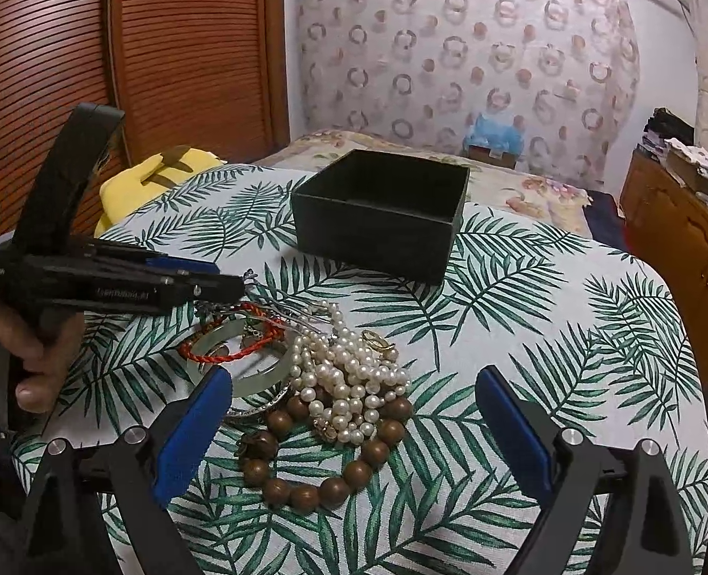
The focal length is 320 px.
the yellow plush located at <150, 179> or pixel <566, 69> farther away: Pixel <566, 69>
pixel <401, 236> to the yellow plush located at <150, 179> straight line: 69.0 centimeters
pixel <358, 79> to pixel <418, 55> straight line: 45.1 centimeters
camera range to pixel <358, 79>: 182.8 centimeters
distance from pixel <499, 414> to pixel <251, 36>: 145.5 centimeters
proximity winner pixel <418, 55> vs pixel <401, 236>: Pixel <401, 236>
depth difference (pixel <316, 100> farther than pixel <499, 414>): 194.4 centimeters
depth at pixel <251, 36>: 95.1 centimeters
